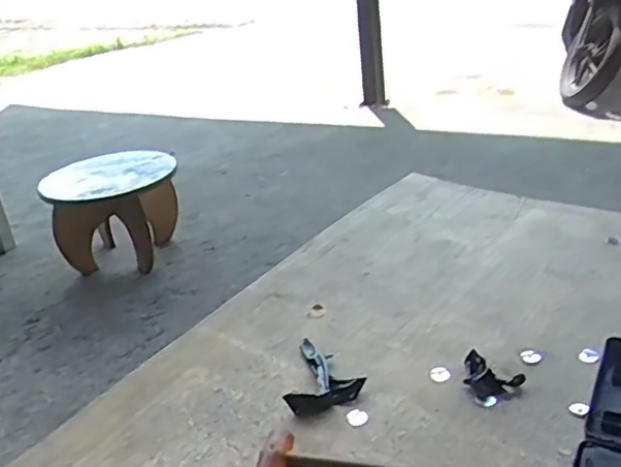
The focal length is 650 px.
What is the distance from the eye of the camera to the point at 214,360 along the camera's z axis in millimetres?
1340

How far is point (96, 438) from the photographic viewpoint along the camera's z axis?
116.2 centimetres

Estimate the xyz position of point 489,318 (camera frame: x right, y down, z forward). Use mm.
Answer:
(363, 173, 1314)

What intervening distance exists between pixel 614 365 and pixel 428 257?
1.850 ft

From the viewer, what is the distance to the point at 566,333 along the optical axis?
1.277m

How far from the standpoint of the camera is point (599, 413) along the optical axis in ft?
3.503

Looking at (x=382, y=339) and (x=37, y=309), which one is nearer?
(x=382, y=339)

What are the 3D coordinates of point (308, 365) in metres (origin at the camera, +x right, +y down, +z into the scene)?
(-0.003, 0.262, 1.288)

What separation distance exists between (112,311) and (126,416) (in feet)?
1.429

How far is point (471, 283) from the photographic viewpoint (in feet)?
4.728

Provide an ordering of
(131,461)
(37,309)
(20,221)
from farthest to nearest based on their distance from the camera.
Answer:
(20,221) > (37,309) > (131,461)

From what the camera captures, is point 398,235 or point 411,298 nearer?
point 411,298

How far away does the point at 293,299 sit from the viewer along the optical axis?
148.3cm

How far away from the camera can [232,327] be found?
1.434 meters

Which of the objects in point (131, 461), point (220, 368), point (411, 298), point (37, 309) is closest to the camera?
point (131, 461)

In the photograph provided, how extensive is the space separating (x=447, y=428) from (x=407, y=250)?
0.616m

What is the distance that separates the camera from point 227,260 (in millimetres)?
1736

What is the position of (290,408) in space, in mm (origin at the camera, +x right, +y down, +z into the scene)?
(-36, 316, 1171)

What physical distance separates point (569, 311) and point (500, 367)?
212 millimetres

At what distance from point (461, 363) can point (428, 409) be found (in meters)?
0.134

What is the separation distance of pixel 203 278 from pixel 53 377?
18.06 inches

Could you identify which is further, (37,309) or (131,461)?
(37,309)

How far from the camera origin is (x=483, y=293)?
1.410 metres
